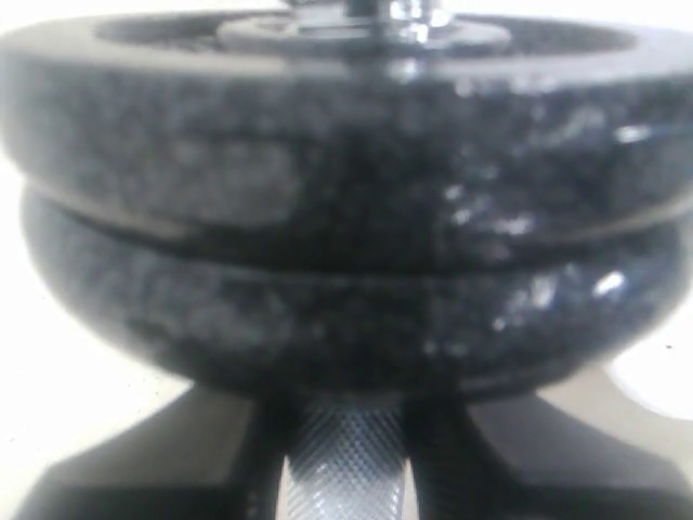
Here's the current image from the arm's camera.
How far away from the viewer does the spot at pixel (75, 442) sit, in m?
About 0.237 meters from the camera.
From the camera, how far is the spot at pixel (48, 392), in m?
It's about 0.242 meters away.
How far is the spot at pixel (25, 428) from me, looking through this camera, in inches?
About 9.5 inches.
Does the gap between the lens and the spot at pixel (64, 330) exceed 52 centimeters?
Nope.
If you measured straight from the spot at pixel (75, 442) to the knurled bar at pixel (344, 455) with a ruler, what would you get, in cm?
Estimated: 18.9 centimeters.
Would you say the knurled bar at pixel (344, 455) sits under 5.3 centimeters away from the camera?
Nope.
